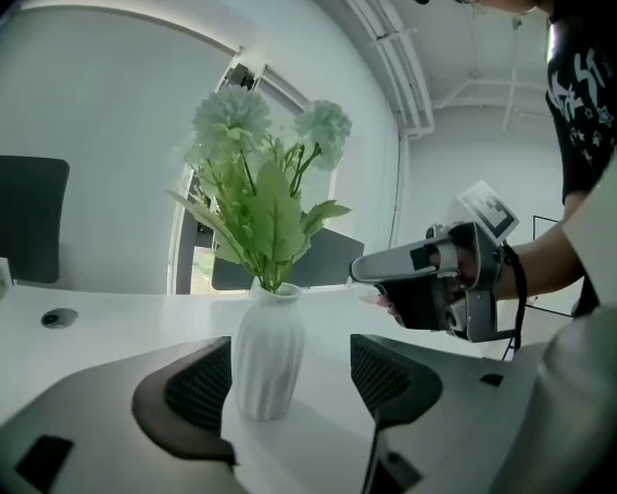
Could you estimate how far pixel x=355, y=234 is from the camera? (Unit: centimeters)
I'd estimate 101.6 centimeters.
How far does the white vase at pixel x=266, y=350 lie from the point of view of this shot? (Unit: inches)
4.1 inches or so.
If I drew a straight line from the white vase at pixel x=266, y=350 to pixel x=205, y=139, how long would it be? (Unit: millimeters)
I get 169 millimeters.
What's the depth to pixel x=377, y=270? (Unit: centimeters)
Its depth is about 14.8 centimeters.
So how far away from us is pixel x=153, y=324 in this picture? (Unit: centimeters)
About 17.6 centimeters from the camera.
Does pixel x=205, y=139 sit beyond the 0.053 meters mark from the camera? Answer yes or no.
yes
